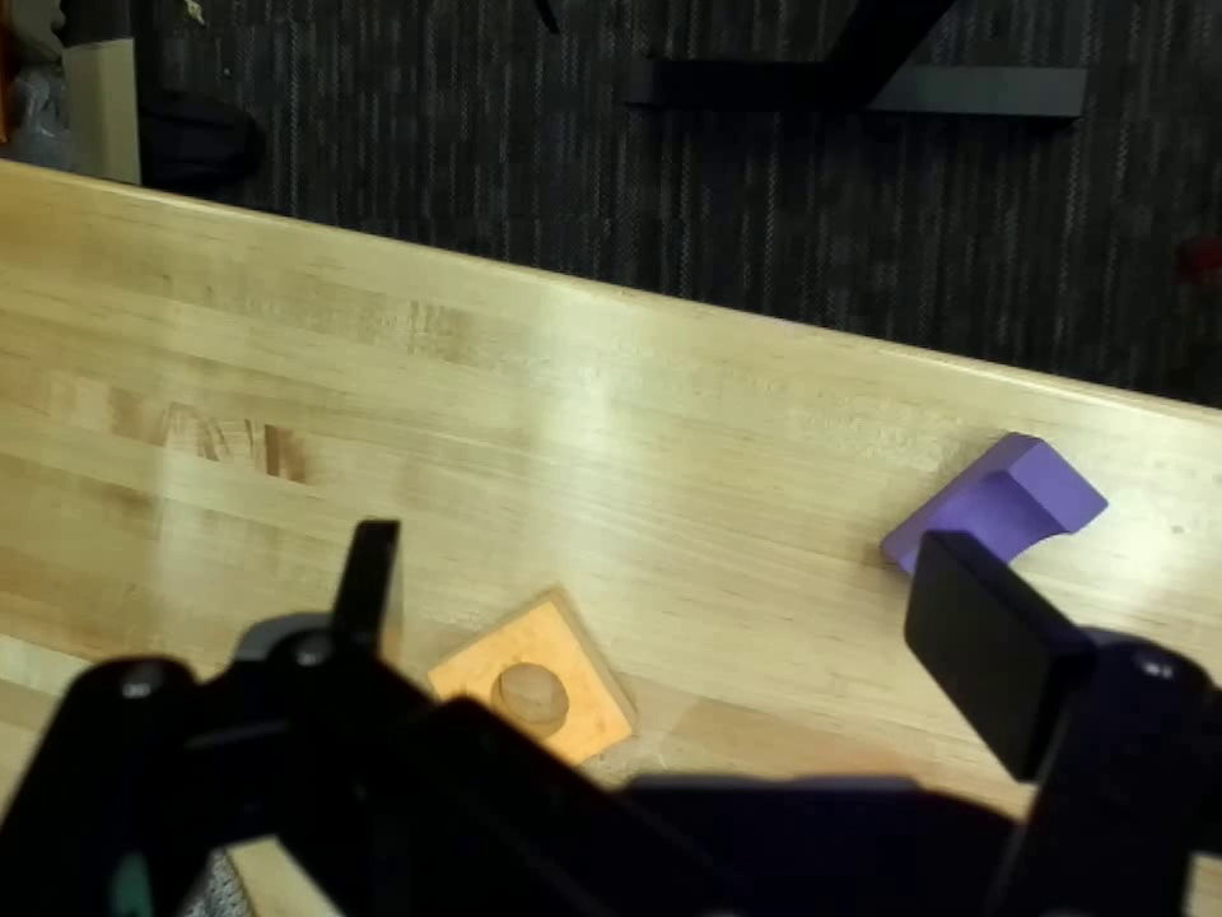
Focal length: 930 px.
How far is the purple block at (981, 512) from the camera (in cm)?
38.5
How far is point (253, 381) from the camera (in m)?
0.50
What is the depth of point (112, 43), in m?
1.33
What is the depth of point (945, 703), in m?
0.44
